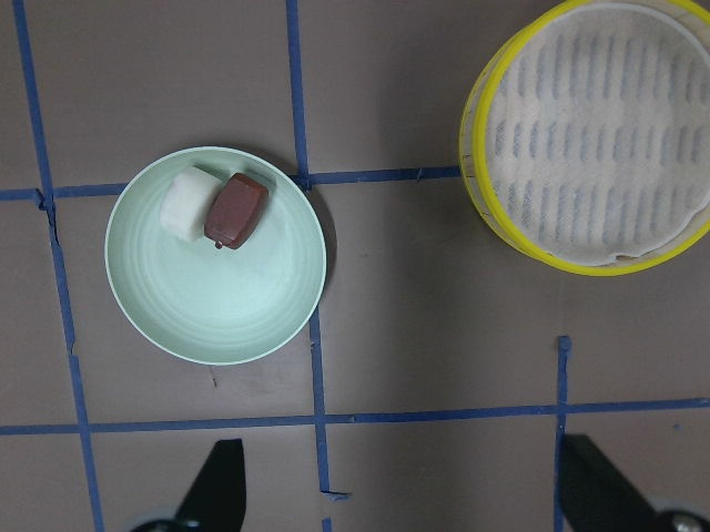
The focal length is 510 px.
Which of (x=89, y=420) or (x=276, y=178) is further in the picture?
(x=89, y=420)

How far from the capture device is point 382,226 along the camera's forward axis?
1.591 feet

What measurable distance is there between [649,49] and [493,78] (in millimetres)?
146

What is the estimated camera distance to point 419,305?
49.8 cm

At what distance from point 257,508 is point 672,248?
0.464 m

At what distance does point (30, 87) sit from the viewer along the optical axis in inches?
18.14

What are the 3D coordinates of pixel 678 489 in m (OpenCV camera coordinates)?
(0.334, 0.231, 0.533)

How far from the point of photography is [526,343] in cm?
50.4

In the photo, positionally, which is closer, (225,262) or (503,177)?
(503,177)

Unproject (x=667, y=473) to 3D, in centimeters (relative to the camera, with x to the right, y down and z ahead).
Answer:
(32.0, 21.3, 53.0)

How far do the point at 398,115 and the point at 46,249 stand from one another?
13.97 inches

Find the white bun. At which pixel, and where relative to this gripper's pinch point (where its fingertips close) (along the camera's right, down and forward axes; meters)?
(184, 203), offset (-0.162, -0.114, 0.285)

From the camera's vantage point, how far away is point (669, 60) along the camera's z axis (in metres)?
0.419

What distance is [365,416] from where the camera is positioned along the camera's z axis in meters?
0.518

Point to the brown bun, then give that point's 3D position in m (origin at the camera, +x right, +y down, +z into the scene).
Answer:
(236, 210), at (-0.104, -0.050, 0.442)

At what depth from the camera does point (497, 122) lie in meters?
0.425

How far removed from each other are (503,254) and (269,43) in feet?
0.942

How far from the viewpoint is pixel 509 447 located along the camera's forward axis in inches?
20.64
